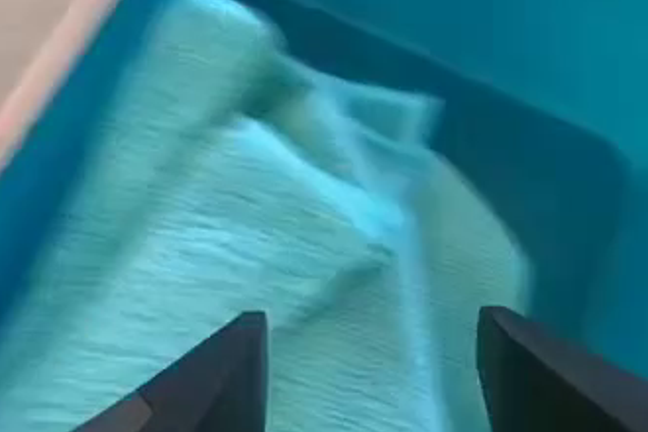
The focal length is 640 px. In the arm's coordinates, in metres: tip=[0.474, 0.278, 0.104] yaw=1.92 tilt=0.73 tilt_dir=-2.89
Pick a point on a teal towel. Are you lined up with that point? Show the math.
Teal towel: at (268, 281)
Where the gripper would land if it went straight down: (328, 388)
Gap right in the picture ≈ -0.017 m
Gap up in the picture ≈ 0.024 m
Picture right, in the arm's axes = (cos(yaw), sin(yaw)) = (cos(1.92), sin(1.92)) = (-0.342, 0.940)
Picture up, in the arm's axes = (-sin(yaw), cos(yaw)) = (-0.940, -0.342)
Move = gap right × picture right + gap up × picture up = -0.017 × (-0.342, 0.940) + 0.024 × (-0.940, -0.342) = (-0.017, -0.024) m
Target = tip + move = (0.474, 0.278) + (-0.017, -0.024) = (0.457, 0.254) m
Length of the move = √((-0.017)² + (-0.024)²) = 0.029 m
Lined up (within 0.02 m)? 0.029 ≥ 0.02, so no
